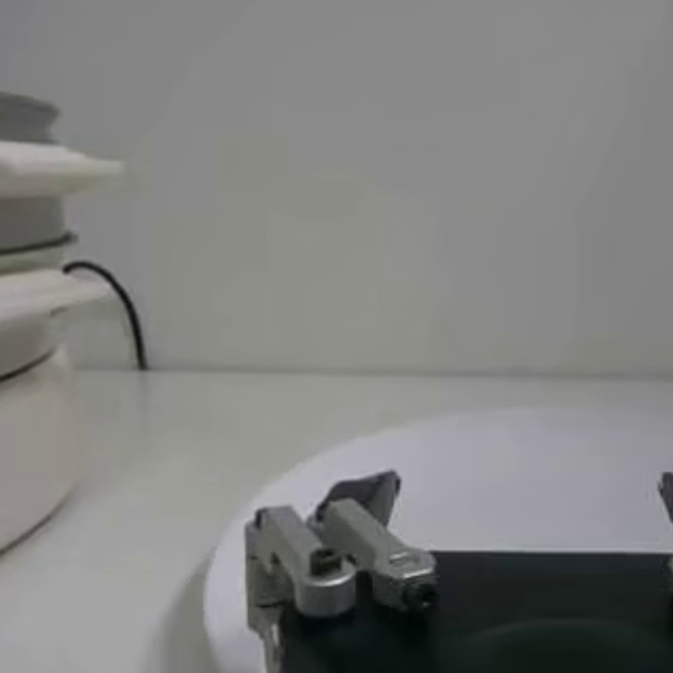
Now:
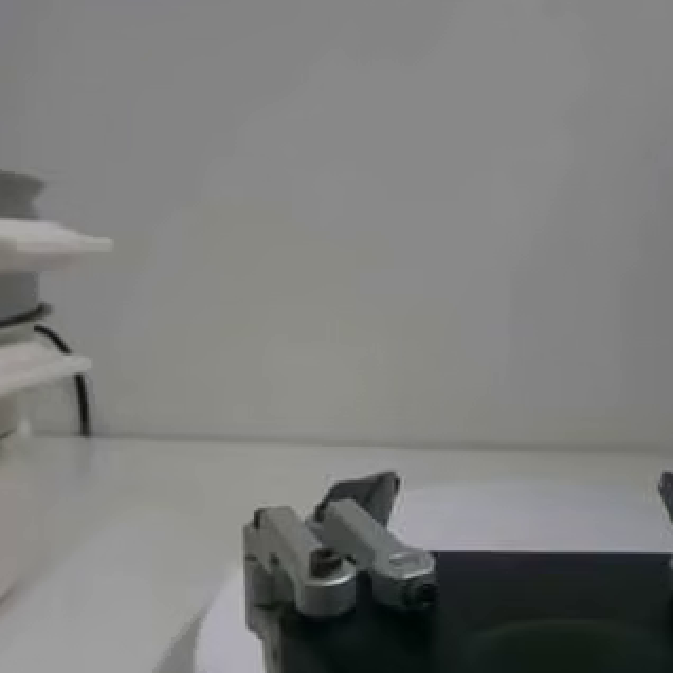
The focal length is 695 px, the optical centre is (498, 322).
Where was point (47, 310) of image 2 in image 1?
[74, 237]
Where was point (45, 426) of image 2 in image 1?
[104, 360]
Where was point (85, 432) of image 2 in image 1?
[142, 365]
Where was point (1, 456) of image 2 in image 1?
[33, 383]
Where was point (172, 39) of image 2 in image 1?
out of view
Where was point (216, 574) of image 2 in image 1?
[253, 498]
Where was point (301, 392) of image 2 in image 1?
[344, 322]
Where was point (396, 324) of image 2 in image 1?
[436, 251]
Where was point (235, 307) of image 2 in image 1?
[275, 238]
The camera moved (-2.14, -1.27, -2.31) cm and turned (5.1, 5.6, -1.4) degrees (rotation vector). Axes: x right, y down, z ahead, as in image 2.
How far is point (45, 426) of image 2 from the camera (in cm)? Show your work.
Same point in image 1: (104, 360)
Lens distortion: small
Corrected for the turn = (104, 360) rotated by (-5.1, -5.6, 1.4) degrees = (3, 416)
Shift in x = 3 - 45 = -42 px
Pixels from centre = 3 - 498 = -495 px
Depth = (focal length × move right - pixels from centre × move ahead) / shift = (695 × (-2.14) - (-495) × (-2.31)) / (-42) = (-1487.3 - 1143.45) / (-42) = -2630.75 / (-42) = 62.6 cm
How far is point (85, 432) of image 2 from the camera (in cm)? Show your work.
Same point in image 1: (142, 365)
Lens distortion: small
Corrected for the turn = (142, 365) rotated by (-5.1, -5.6, 1.4) degrees = (46, 422)
Shift in x = 46 - 85 = -39 px
Pixels from centre = 46 - 498 = -452 px
Depth = (focal length × move right - pixels from centre × move ahead) / shift = (695 × (-2.14) - (-452) × (-2.31)) / (-39) = (-1487.3 - 1044.12) / (-39) = -2531.42 / (-39) = 64.9 cm
